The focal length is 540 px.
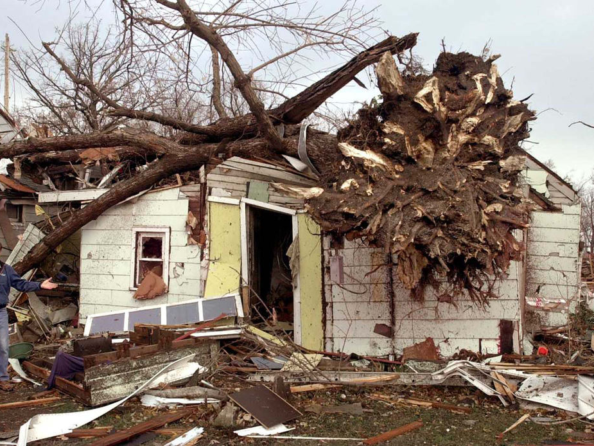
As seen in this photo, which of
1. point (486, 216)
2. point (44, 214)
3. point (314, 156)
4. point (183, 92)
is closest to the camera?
point (486, 216)

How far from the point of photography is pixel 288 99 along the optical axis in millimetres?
8960

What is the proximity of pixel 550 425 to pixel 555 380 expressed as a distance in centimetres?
88

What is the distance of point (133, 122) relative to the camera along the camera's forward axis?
20.5m

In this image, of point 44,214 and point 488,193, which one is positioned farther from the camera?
point 44,214

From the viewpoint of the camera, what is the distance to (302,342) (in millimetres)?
8153

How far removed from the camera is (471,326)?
296 inches

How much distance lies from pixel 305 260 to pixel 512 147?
332 cm

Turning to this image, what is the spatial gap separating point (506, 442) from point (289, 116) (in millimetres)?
6016

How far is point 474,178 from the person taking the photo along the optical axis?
6271 millimetres

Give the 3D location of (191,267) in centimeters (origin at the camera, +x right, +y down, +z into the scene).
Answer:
(-176, 74, 902)

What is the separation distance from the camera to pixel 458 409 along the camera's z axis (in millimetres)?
5775

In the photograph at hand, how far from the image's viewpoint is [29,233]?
10.1 m

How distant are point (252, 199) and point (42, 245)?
404 centimetres

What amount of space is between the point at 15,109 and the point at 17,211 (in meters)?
13.5

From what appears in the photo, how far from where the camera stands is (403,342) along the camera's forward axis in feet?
25.3

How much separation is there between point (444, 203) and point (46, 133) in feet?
37.6

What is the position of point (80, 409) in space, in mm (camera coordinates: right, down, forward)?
(-2332, 2003, 5815)

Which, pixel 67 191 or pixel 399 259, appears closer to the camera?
pixel 399 259

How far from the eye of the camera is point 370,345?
7847 mm

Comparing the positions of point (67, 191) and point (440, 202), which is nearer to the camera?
point (440, 202)

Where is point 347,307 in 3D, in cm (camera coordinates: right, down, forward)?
(74, 123, 796)

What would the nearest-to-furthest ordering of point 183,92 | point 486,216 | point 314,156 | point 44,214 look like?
point 486,216, point 314,156, point 44,214, point 183,92
